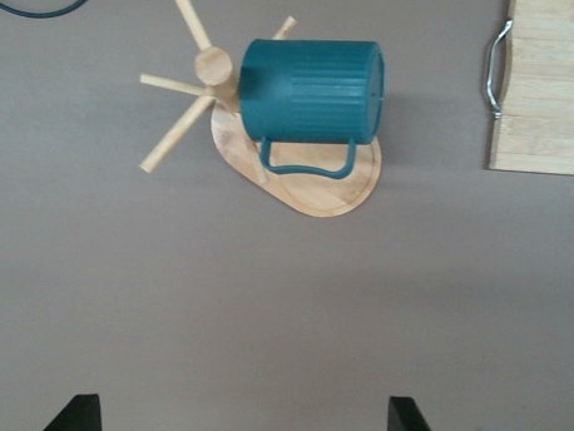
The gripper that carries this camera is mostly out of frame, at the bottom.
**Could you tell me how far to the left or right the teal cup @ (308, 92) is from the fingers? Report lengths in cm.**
right by 3.5 cm

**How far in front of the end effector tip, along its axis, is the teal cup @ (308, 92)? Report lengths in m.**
0.206 m

